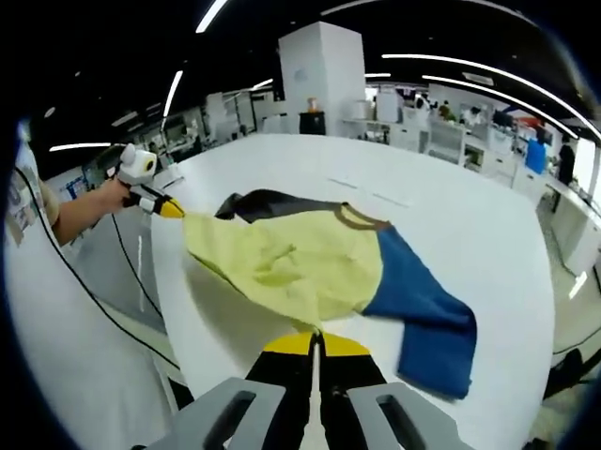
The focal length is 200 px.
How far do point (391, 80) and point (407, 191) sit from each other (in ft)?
19.863

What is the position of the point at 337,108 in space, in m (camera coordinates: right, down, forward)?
(0.399, -2.008, 2.516)

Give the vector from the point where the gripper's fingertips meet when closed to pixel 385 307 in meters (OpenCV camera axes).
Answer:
(0.090, 0.036, 0.121)

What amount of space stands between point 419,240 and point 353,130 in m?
3.108

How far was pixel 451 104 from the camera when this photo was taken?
3561mm

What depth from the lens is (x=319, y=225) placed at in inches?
16.34

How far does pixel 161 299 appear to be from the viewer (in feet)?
0.953

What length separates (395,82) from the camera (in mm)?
3997

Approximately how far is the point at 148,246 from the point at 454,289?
74.1 cm

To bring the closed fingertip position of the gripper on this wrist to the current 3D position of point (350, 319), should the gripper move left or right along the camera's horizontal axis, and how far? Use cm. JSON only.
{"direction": "right", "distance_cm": 4.2}

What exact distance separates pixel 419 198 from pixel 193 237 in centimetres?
54.4

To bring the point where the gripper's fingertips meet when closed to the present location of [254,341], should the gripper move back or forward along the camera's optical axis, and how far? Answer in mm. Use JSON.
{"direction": "forward", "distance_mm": 102}

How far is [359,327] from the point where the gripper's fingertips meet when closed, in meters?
0.134

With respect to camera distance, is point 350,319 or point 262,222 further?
point 262,222

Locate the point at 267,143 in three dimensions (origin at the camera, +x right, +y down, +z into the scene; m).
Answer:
(-0.316, -0.697, 1.288)

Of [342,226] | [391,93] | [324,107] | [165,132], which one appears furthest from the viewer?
[165,132]

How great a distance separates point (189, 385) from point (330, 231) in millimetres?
367

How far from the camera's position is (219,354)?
8.43 inches

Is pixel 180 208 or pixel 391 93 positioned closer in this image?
pixel 180 208

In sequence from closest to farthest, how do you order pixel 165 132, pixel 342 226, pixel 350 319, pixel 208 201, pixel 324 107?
pixel 350 319
pixel 342 226
pixel 208 201
pixel 324 107
pixel 165 132

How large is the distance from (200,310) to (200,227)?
142mm

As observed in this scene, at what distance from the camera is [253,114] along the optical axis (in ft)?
15.965

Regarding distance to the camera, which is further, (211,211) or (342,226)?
(211,211)

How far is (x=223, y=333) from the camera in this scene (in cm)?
24.0

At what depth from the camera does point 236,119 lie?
475.1cm

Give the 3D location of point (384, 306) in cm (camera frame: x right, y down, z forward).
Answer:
(10.0, 9.0, 25.0)

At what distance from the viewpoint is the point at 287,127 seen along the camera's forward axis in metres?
3.137
